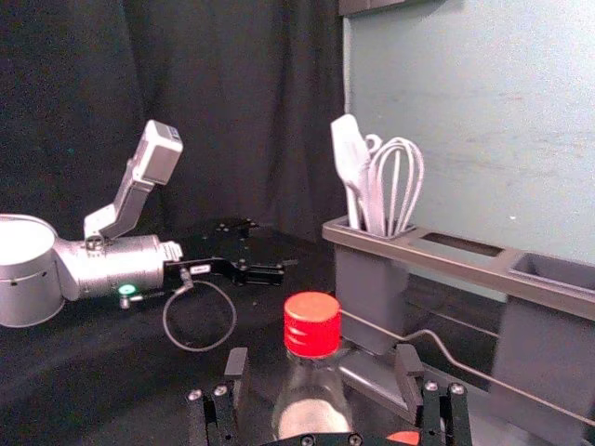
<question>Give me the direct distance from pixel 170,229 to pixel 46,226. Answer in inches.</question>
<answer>20.4 in</answer>
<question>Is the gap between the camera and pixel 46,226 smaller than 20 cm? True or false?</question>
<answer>False</answer>
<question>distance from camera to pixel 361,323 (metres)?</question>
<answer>It's roughly 0.352 m from the lens.</answer>
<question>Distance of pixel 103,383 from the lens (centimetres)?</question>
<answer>It's roughly 38.0 cm from the lens.</answer>
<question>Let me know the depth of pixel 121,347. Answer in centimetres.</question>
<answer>I'd say 43.3 cm.</answer>
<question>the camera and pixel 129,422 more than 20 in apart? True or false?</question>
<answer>False</answer>
